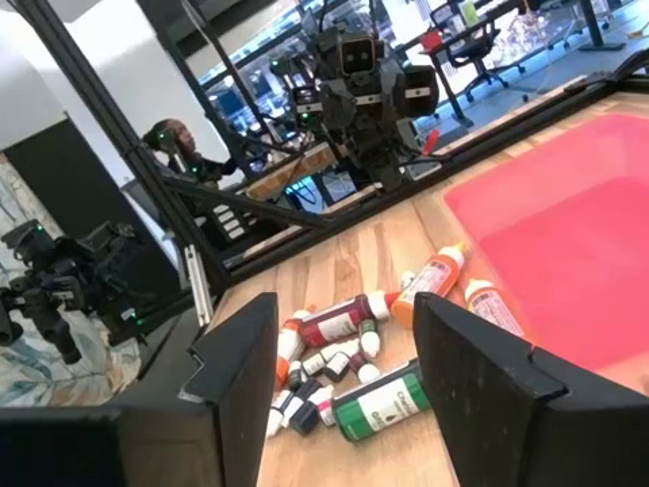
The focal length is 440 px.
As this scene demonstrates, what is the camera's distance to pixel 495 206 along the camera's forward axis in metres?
0.478

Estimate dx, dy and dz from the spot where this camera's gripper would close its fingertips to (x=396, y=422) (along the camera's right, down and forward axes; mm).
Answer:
(46, 116, 221)

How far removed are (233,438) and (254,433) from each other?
0.051ft

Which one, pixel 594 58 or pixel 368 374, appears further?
pixel 594 58

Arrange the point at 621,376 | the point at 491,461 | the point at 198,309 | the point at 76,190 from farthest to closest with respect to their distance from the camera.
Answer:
the point at 76,190 → the point at 198,309 → the point at 621,376 → the point at 491,461

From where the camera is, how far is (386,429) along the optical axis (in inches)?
13.03

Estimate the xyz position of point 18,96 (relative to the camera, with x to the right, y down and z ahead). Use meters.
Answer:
(-1.943, -0.930, 2.715)

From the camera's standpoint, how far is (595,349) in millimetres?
294

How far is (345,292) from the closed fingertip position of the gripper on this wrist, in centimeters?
45.4

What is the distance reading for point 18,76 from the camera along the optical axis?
105.74 inches

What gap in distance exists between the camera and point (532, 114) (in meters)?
0.737

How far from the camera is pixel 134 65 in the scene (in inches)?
105.74

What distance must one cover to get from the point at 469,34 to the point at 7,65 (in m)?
3.379

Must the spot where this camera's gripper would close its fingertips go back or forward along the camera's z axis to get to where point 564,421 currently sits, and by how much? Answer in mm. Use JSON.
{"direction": "back", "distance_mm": 54}

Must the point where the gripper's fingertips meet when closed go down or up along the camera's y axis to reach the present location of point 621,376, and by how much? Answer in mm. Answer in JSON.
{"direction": "down", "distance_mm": 63}

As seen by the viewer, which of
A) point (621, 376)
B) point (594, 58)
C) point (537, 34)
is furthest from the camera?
point (537, 34)

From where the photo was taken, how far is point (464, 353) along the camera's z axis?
80 millimetres

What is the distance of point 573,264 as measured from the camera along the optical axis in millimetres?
381

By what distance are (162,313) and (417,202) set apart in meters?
0.542

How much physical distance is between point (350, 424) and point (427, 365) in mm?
250

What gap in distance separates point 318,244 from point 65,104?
2.741 meters

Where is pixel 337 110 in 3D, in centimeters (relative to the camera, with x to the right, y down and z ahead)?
(1.6, -17.0, 56.4)

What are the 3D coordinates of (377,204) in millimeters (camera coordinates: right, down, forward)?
(90, -66, 757)

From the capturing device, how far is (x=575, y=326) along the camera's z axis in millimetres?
320

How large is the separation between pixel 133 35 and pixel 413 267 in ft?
9.153

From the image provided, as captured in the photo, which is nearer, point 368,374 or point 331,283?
point 368,374
